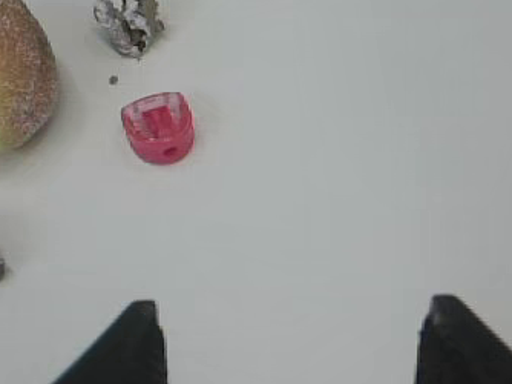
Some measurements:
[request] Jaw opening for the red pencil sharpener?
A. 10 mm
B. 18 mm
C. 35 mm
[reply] C
